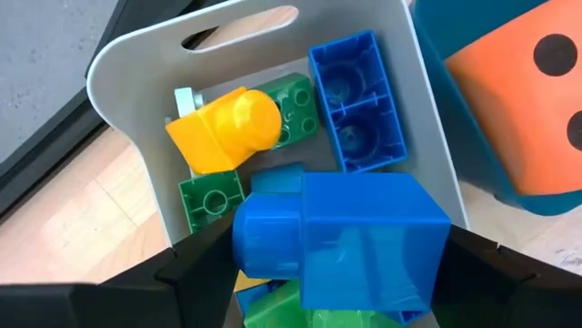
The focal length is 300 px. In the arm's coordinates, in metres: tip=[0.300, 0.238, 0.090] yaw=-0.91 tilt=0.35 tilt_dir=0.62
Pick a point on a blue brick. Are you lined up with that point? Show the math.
Blue brick: at (350, 239)
Where the gripper would land: (320, 218)
Gap right in the image ≈ 0.005 m
Gap up in the image ≈ 0.000 m
Image right, in the arm's axes = (cos(yaw), sin(yaw)) = (cos(-0.91), sin(-0.91)) = (0.614, -0.790)
Image up, in the arm's axes = (-sin(yaw), cos(yaw)) = (0.790, 0.614)
Move = gap right × image right + gap up × image up = 0.005 × (0.614, -0.790) + 0.000 × (0.790, 0.614) = (0.003, -0.004) m
Goal = tip + move = (0.300, 0.238) + (0.003, -0.004) = (0.303, 0.234) m
Distance to move = √(0.003² + (-0.004)²) = 0.005 m
Lined up (within 0.02 m)? 0.005 < 0.02, so yes
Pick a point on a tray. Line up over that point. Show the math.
Tray: at (118, 73)
Where the gripper would land: (320, 218)
Gap right in the image ≈ -0.086 m
Gap up in the image ≈ 0.060 m
Image right, in the arm's axes = (cos(yaw), sin(yaw)) = (cos(-0.91), sin(-0.91)) = (0.614, -0.790)
Image up, in the arm's axes = (-sin(yaw), cos(yaw)) = (0.790, 0.614)
Move = gap right × image right + gap up × image up = -0.086 × (0.614, -0.790) + 0.060 × (0.790, 0.614) = (-0.005, 0.105) m
Goal = tip + move = (0.300, 0.238) + (-0.005, 0.105) = (0.295, 0.343) m
Distance to move = √((-0.005)² + 0.105²) = 0.105 m
Lined up to begin with (within 0.02 m)? 0.105 ≥ 0.02, so no
